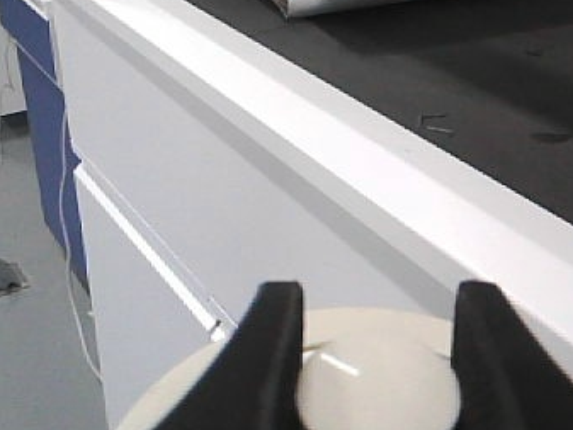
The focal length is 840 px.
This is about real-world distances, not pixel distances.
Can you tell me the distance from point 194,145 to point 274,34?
12.8 cm

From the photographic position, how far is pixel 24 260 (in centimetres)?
194.7

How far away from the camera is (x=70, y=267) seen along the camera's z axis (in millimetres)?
1884

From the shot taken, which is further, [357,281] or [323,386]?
[357,281]

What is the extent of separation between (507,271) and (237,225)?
292 millimetres

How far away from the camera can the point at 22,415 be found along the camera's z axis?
154.2cm

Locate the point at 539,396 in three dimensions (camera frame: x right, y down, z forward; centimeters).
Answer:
(2.8, 2.0, 9.1)

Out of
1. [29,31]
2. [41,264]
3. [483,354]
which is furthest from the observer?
[41,264]

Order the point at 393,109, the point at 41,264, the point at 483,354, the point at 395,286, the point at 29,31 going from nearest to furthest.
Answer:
the point at 483,354
the point at 395,286
the point at 393,109
the point at 29,31
the point at 41,264

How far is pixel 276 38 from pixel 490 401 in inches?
25.11

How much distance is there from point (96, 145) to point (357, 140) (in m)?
0.513

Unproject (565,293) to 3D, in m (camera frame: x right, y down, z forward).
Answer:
(0.121, 0.034, 0.356)

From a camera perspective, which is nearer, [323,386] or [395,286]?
[323,386]

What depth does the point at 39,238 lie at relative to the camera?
6.651ft

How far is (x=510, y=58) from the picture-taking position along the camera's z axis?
65.7 centimetres

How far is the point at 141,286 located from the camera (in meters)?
0.897

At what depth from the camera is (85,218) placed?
1036 millimetres

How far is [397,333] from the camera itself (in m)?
0.116

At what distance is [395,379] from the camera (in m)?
0.107

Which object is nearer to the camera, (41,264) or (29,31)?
(29,31)

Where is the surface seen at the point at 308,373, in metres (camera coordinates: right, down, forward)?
(0.003, 0.020, 0.108)

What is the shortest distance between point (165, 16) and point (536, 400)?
2.109 feet

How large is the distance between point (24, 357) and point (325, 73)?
1215mm
